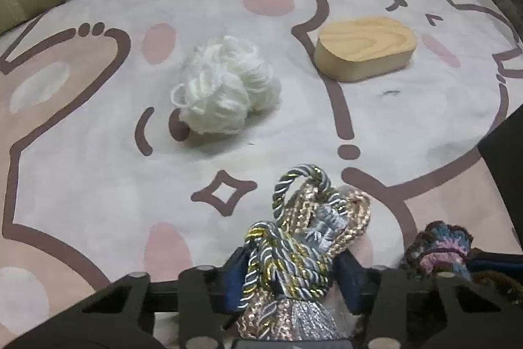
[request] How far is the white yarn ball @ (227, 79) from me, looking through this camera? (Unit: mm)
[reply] 153 millimeters.
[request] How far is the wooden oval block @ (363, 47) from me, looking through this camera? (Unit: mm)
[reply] 208 millimeters.
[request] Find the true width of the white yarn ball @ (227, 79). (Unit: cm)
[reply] 5.5 centimeters.
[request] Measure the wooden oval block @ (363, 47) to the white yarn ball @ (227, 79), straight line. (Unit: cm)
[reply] 11.2 centimeters.
